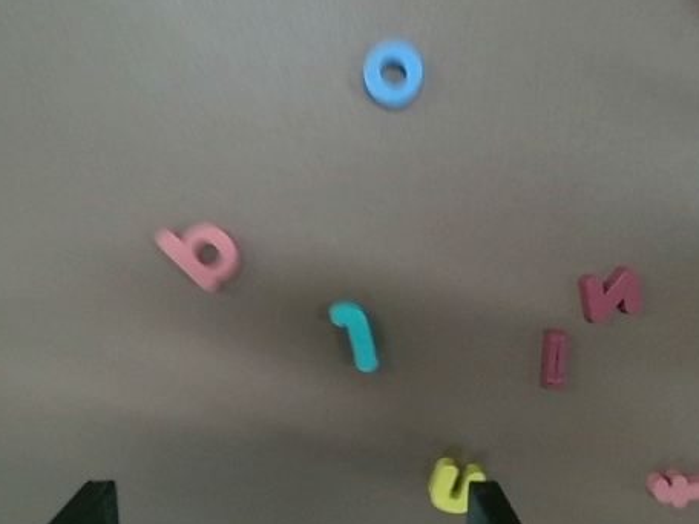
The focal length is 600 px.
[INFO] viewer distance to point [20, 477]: 277 mm
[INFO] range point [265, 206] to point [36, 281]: 109 mm
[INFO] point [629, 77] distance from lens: 262 mm
